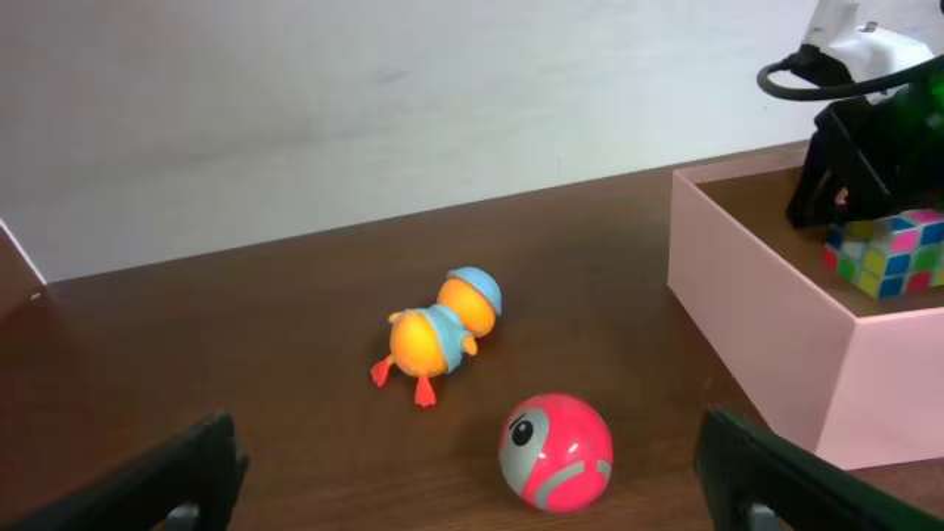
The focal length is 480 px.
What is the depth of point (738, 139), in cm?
61.6
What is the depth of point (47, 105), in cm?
53.7
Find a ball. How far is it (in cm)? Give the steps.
Pixel: (555, 447)
Edge pixels: (499, 452), (612, 452)
Span in the image = 612 - 499 = 113 px
Physical span: about 5.6 cm
Distance from the camera = focal length * physical span / span in the image = 480 * 5.6 / 113 = 23.8 cm
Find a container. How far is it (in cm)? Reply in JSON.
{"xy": [752, 332], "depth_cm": 27.1}
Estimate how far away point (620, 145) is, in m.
0.609
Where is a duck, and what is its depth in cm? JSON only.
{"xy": [437, 332], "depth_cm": 33.6}
